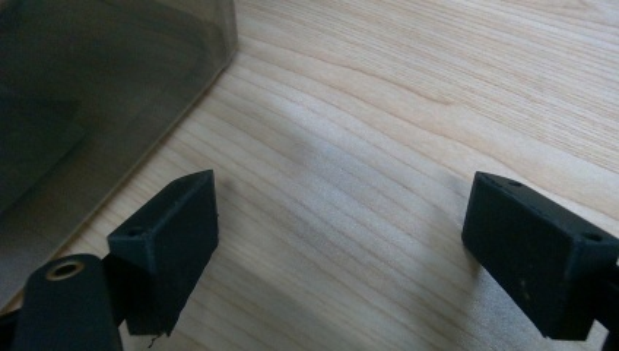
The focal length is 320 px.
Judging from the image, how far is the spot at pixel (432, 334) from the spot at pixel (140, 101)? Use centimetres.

It's about 11.3 centimetres.

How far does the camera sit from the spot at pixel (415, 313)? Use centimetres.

The spot at pixel (415, 313) sits about 9.1 centimetres away.

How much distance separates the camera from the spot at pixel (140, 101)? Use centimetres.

It's roughly 10.1 centimetres from the lens.

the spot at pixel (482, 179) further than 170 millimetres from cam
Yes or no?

no

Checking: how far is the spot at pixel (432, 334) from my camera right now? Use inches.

Maybe 3.5 inches.

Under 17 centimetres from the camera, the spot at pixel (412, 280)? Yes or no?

yes

